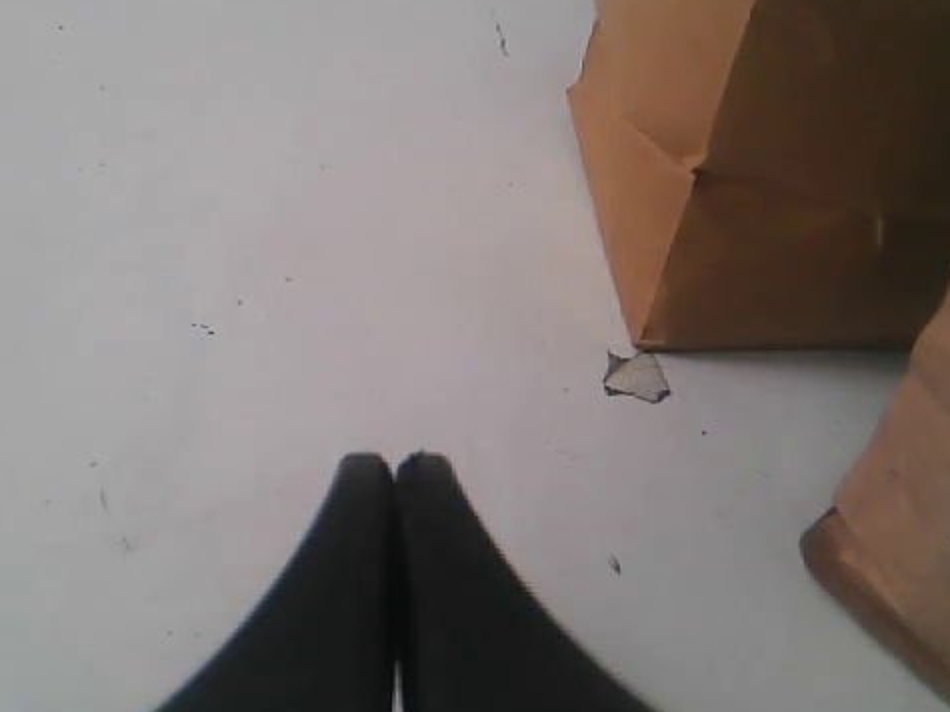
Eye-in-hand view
To get the tool pointing straight at the bag seen at column 793, row 91, which way do I go and by how much? Answer: right 105 mm, up 24 mm
What's the distance to the bag seen at column 793, row 91 from the camera position? Answer: about 255 mm
Right or left: which way to slide the gripper toward the small torn scrap seen at column 637, row 379? Answer: right
How far ahead of your fingertips is the small torn scrap seen at column 637, row 379, counting only the way the gripper faces? Answer: about 179 mm
